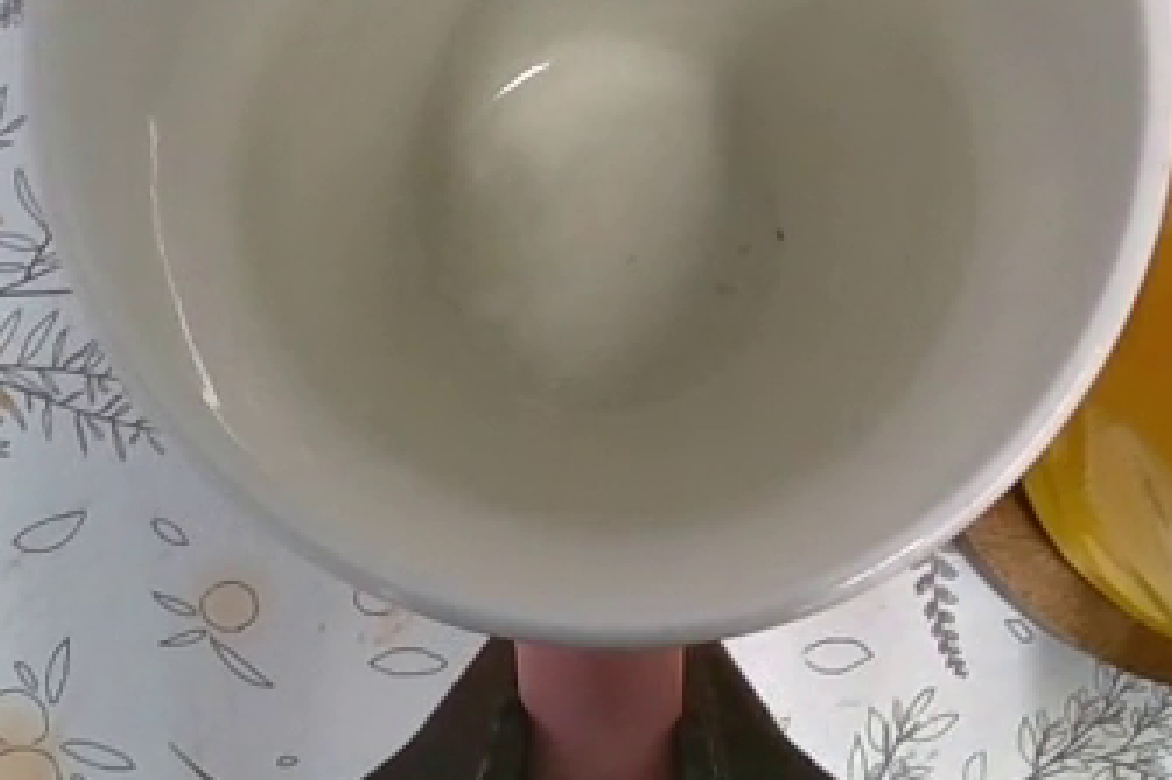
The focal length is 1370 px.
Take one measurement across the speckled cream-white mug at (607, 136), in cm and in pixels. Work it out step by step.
Real span ≈ 7.8 cm
Opposite edges: (40, 136), (1170, 136)
Span in pixels = 1170 - 40 = 1130 px
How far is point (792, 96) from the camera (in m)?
0.13
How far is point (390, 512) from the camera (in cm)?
10.4
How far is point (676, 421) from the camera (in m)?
0.13
